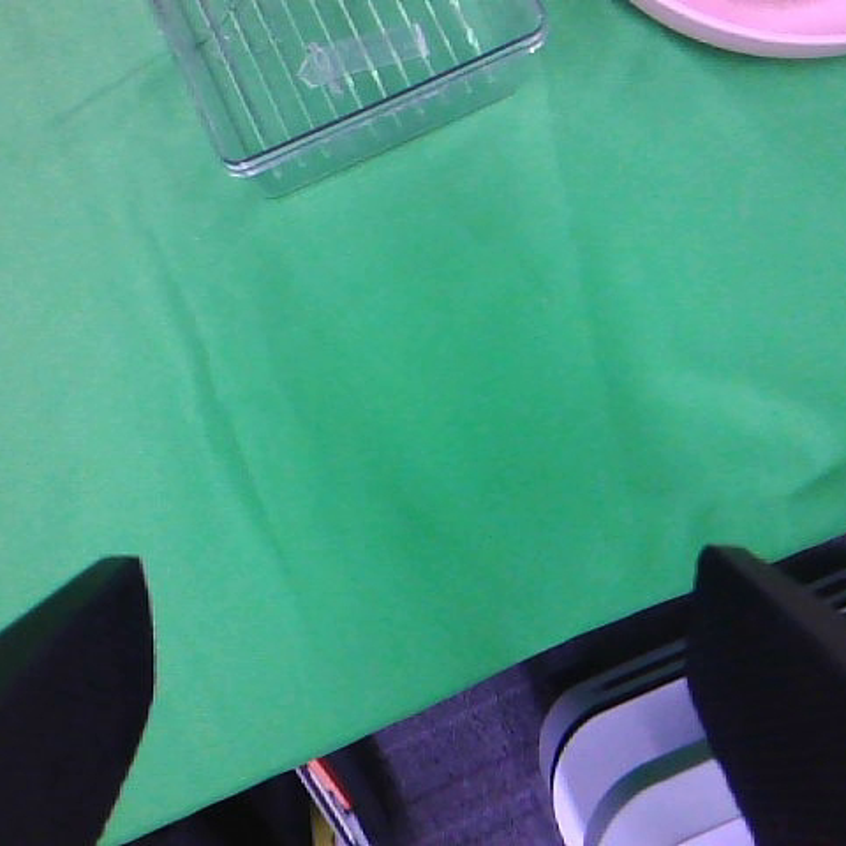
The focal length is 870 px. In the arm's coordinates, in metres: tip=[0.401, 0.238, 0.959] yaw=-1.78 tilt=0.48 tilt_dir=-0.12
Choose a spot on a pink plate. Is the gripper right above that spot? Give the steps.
Pink plate: at (760, 27)
Where the gripper would land: (431, 531)
Error right in the picture ≈ 0.132 m
Error up in the picture ≈ 0.206 m
Picture right, in the arm's axes = (cos(yaw), sin(yaw)) = (cos(-1.78), sin(-1.78)) = (-0.208, -0.978)
Picture up, in the arm's axes = (-sin(yaw), cos(yaw)) = (0.978, -0.208)
Move = error right × picture right + error up × picture up = 0.132 × (-0.208, -0.978) + 0.206 × (0.978, -0.208) = (0.174, -0.172) m
Target = tip + move = (0.401, 0.238) + (0.174, -0.172) = (0.575, 0.066) m
Distance to move = √(0.174² + (-0.172)²) = 0.245 m
Lined up (within 0.02 m)? 0.245 ≥ 0.02, so no
